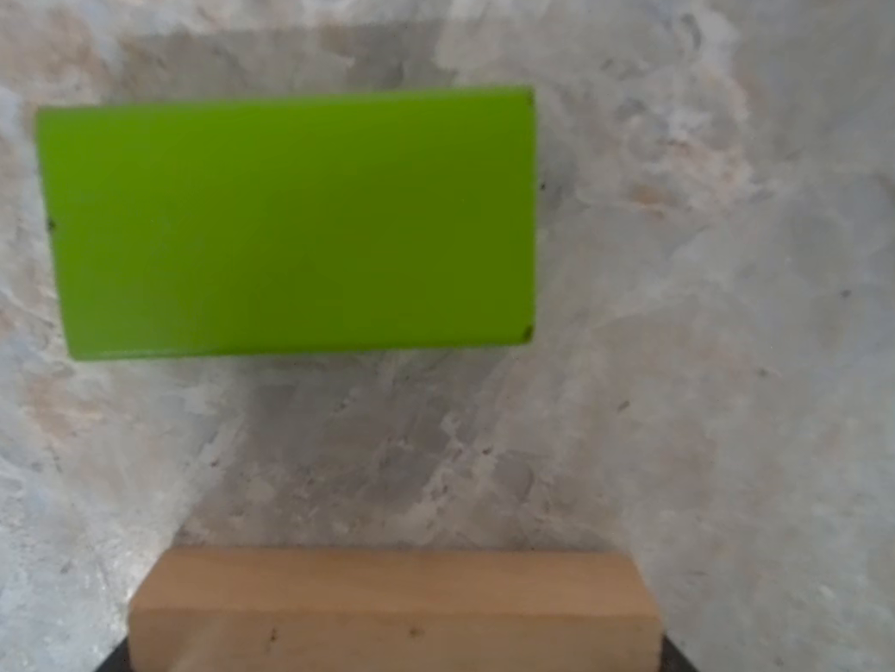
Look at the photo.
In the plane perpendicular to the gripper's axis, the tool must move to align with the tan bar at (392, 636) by 0 mm to the right and 15 mm up.
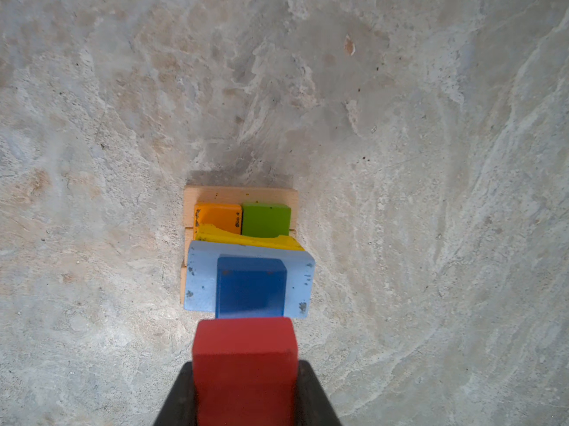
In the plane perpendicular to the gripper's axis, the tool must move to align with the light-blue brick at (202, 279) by 19 mm to the left and 1 mm up.
